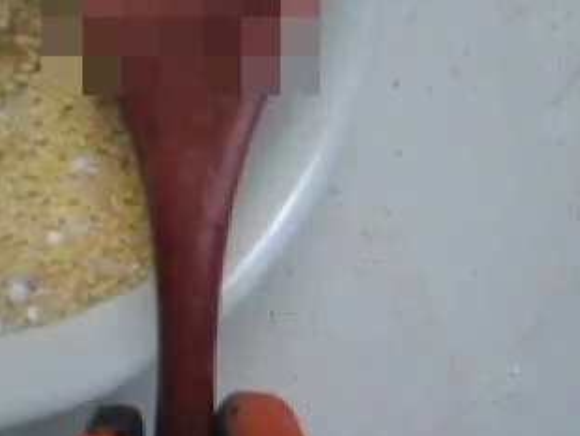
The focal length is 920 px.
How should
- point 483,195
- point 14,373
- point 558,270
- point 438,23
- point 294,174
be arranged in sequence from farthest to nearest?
point 558,270
point 483,195
point 438,23
point 294,174
point 14,373

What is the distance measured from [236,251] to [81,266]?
0.03m

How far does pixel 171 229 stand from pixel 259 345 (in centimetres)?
13.5

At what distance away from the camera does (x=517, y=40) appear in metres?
0.27

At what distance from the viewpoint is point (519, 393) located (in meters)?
0.32

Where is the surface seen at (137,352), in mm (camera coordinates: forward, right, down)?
(144, -24, 21)

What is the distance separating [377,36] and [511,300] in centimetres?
10.9

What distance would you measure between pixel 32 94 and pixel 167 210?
1.57 inches

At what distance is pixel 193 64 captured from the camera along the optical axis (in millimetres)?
109

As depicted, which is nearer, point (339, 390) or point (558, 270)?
point (339, 390)

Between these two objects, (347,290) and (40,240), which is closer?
(40,240)

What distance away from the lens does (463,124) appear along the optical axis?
0.27 meters

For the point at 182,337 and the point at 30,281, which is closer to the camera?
the point at 182,337

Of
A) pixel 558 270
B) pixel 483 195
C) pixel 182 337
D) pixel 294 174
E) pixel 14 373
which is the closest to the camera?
pixel 182 337

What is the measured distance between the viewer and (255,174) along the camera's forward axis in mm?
160

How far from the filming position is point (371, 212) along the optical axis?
0.832 ft

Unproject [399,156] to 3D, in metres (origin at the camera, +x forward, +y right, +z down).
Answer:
(0.255, 0.029, -0.017)

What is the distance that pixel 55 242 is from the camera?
0.14 meters

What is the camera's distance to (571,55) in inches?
11.44

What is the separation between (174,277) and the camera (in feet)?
0.36

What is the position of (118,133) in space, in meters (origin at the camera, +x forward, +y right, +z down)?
(0.147, -0.027, -0.014)

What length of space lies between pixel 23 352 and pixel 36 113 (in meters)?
0.04

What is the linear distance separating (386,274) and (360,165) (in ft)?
0.12
